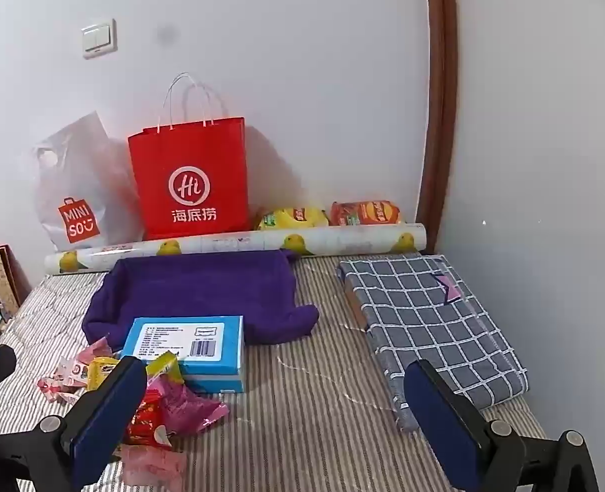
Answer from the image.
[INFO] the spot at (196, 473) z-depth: 247 millimeters
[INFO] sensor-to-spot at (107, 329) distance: 378 millimeters
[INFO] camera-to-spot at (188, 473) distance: 245 millimeters
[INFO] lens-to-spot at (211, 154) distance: 551 millimeters
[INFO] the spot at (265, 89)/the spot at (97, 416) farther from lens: the spot at (265, 89)
